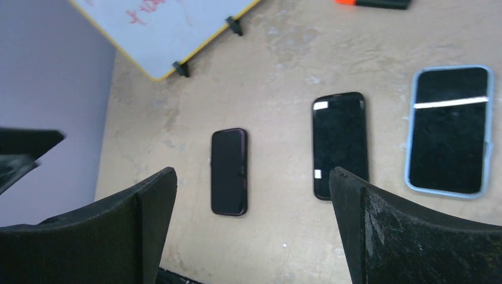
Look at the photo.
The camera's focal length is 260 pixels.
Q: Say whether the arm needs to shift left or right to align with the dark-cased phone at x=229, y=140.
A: left
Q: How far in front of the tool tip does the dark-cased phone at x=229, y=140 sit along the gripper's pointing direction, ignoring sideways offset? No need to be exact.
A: The dark-cased phone at x=229, y=140 is 0.22 meters ahead.
